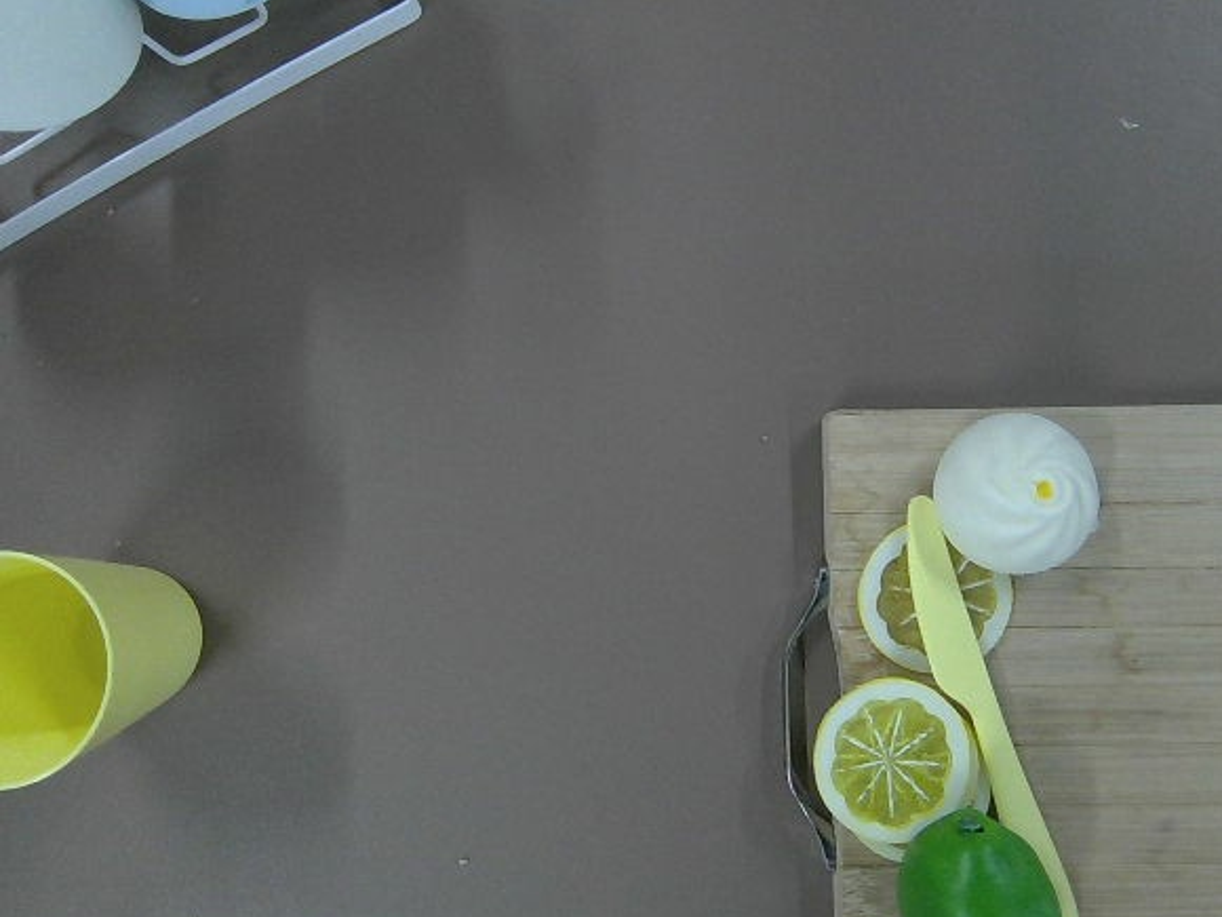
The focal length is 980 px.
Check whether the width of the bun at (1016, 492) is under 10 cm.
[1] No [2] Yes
[2]
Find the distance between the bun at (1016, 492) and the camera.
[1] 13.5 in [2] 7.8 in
[1]
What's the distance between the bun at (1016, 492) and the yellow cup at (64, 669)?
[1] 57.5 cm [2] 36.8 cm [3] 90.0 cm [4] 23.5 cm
[2]
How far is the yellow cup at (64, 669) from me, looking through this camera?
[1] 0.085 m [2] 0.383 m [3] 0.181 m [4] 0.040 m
[2]
